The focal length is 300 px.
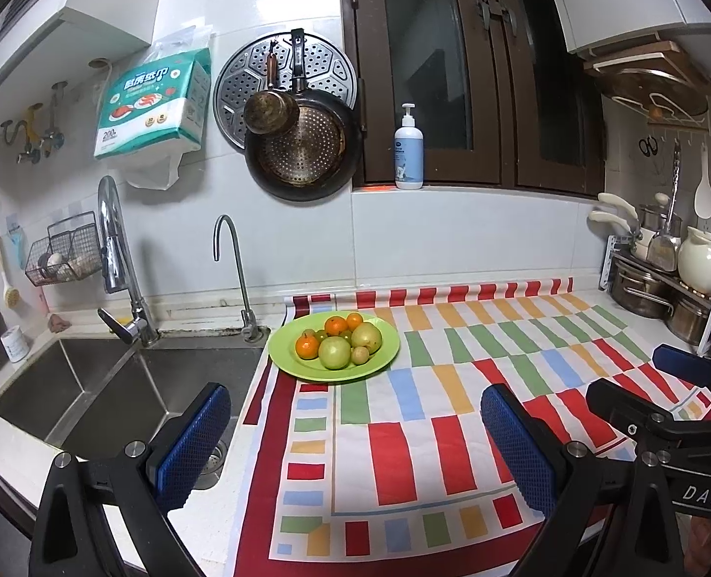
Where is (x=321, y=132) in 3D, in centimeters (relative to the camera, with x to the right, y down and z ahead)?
(-6.0, -28.2, 49.2)

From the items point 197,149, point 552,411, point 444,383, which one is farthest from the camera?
point 197,149

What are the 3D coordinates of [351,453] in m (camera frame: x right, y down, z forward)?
(-0.005, 0.184, 0.304)

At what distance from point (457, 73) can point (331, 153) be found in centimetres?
38.9

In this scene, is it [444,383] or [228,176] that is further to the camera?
[228,176]

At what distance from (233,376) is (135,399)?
0.200m

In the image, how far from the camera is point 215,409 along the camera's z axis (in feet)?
0.312

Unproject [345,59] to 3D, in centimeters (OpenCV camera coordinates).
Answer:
(-2.0, -44.9, 47.0)

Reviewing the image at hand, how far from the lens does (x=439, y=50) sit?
20.94 inches

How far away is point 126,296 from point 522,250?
3.298 feet

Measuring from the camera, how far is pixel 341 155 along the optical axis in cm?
51.6

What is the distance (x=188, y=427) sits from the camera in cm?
7.8

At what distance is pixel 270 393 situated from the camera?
0.402 metres

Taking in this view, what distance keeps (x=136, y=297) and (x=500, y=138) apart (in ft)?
2.992

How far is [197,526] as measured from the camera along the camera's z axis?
0.202 m

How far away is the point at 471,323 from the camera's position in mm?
565

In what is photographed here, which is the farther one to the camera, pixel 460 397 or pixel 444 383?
pixel 444 383

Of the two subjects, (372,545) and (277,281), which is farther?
(277,281)

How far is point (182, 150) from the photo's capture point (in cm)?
46.6

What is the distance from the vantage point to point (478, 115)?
0.587 metres

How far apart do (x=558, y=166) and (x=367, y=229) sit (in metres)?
0.553

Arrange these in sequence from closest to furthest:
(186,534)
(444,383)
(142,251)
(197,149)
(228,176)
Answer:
(186,534)
(444,383)
(197,149)
(228,176)
(142,251)

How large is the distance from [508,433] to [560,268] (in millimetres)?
765
